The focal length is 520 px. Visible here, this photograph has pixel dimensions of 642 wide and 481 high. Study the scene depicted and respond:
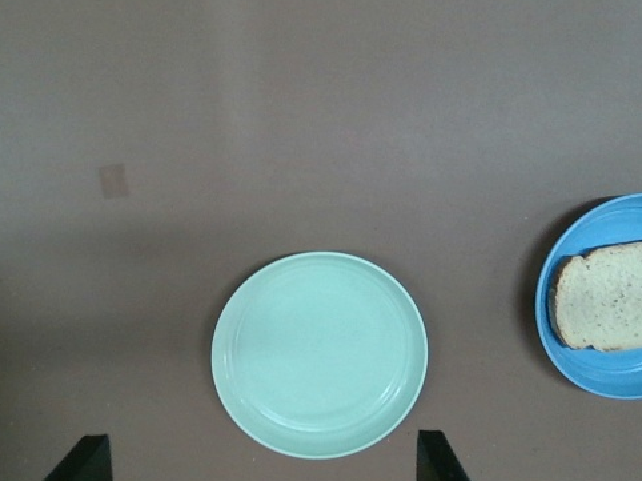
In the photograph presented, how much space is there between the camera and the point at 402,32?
464 millimetres

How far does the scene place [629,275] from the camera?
0.492 m

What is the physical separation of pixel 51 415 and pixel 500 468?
0.449 m

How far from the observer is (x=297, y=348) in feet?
1.589

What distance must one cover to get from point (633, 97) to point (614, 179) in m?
0.076

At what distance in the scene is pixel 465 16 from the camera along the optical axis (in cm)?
46.7

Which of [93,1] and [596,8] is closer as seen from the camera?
[93,1]

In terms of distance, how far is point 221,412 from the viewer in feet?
1.623

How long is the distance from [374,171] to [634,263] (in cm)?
25.9

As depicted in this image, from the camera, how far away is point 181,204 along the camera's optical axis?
46.6 cm

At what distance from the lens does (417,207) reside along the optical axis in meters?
0.485

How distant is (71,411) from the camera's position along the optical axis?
0.482m

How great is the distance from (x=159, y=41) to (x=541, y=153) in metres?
0.361

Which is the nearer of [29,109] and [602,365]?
[29,109]

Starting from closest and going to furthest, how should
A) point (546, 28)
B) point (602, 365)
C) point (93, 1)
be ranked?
point (93, 1) → point (546, 28) → point (602, 365)

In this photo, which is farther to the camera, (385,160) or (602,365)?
(602,365)

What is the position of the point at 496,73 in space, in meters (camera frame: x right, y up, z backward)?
(0.158, 0.151, -0.475)

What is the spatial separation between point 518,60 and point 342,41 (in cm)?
16.1

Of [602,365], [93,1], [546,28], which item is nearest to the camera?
[93,1]

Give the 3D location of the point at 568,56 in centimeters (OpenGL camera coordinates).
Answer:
(22.5, 16.7, -47.9)

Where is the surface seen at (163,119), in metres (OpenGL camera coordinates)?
(-0.140, 0.108, -0.455)

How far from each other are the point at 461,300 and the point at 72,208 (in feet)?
1.221

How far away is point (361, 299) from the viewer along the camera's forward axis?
1.580 feet
